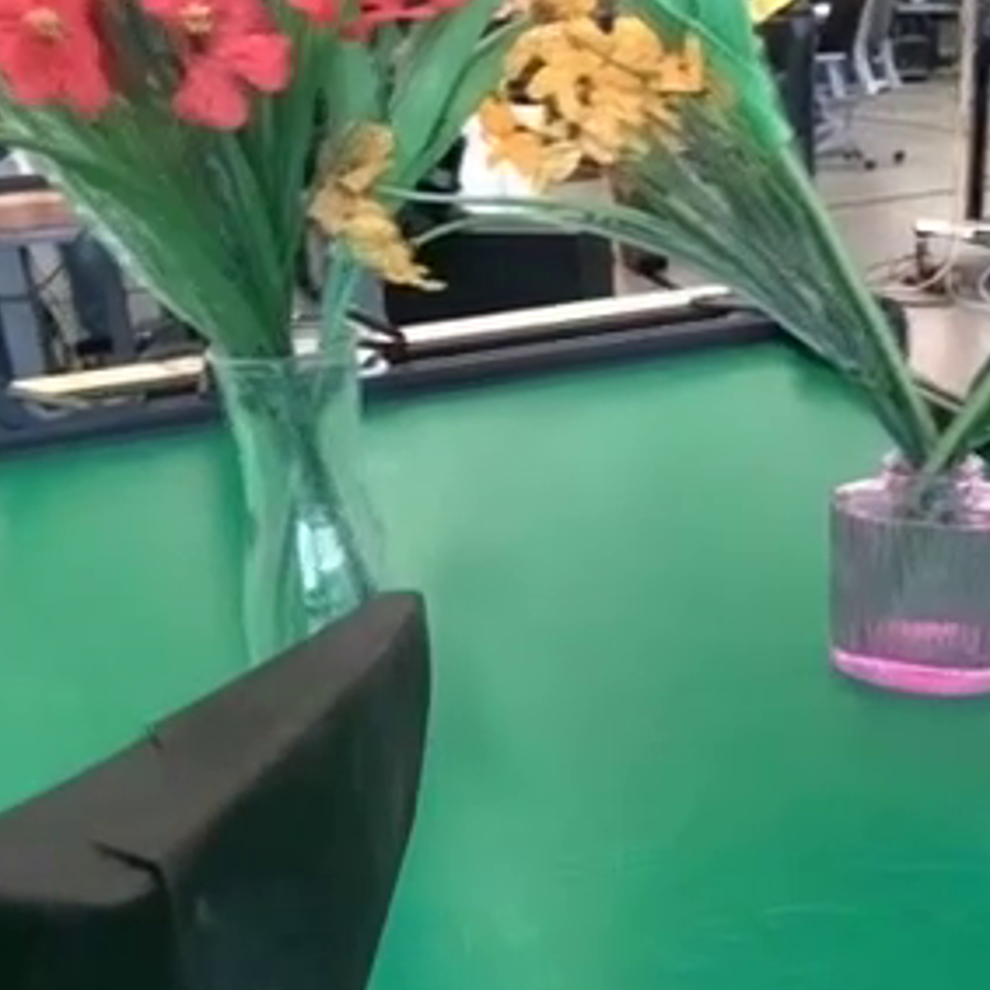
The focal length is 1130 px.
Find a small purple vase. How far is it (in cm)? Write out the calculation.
Location: (928, 533)
Opposite edges: (932, 477), (932, 694)
Apparent span = 694 - 477 = 217 px
Actual span ≈ 7.8 cm
Depth = focal length * actual span / apparent span = 1130 * 7.8 / 217 = 40.6 cm
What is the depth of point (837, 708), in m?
0.391
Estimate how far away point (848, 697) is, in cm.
39.8
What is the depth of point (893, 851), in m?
0.322
